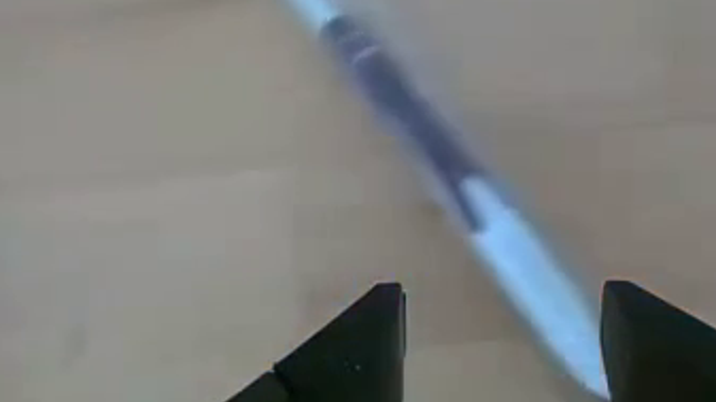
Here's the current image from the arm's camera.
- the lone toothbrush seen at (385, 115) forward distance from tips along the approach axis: 0.065m
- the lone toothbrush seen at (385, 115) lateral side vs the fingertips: left
